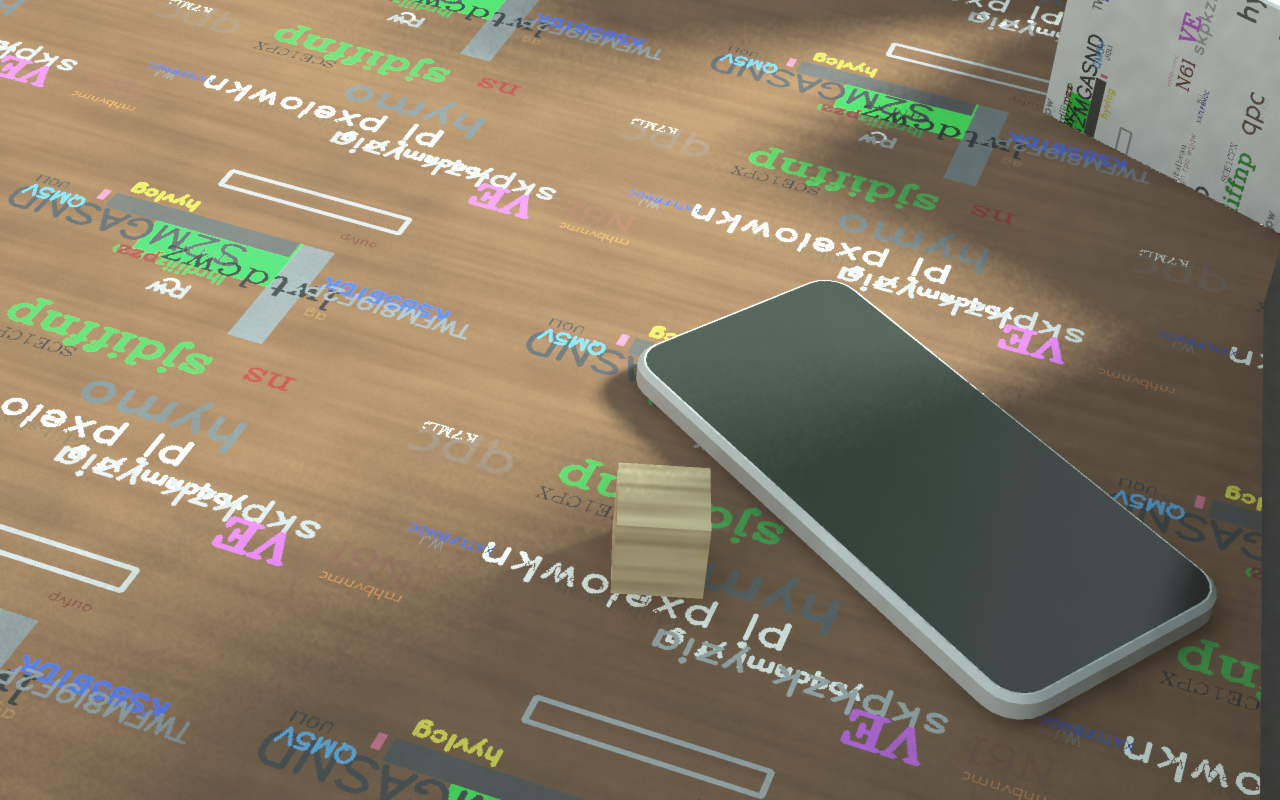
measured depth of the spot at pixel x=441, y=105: 28.0 inches
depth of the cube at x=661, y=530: 21.4 inches
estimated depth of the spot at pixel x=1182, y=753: 20.9 inches
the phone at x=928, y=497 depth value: 22.8 inches
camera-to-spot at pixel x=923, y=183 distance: 27.5 inches
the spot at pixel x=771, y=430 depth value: 23.4 inches
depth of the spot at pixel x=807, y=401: 23.7 inches
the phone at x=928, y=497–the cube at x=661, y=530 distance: 2.9 inches
